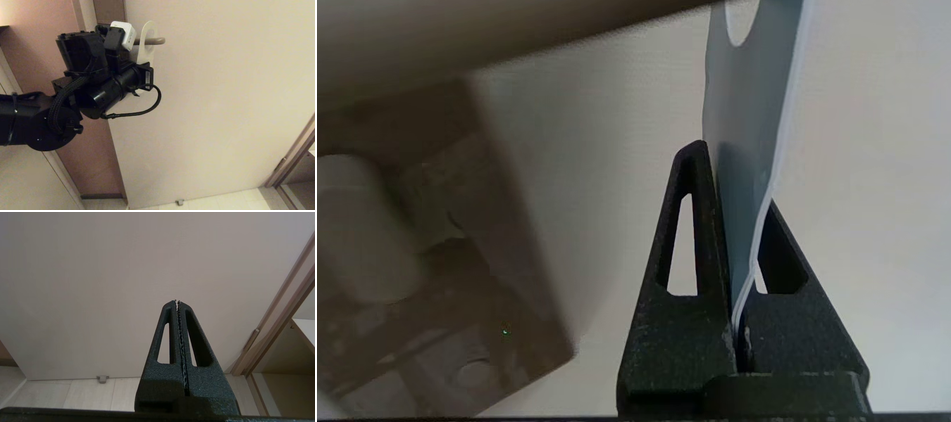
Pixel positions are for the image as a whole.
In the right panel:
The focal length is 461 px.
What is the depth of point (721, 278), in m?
0.09
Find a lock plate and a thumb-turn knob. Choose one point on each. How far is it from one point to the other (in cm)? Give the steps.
Lock plate: pixel (450, 211), depth ≈ 13.1 cm
Thumb-turn knob: pixel (348, 225), depth ≈ 11.6 cm
Offset across the image ≈ 1.9 cm
Depth offset = 13.1 − 11.6 = 1.5 cm
Straight-line distance = √(offset across the image² + depth offset²) = √(1.9² + 1.5²) = 2.4 cm
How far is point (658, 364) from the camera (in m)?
0.07
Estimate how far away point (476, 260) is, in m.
0.14
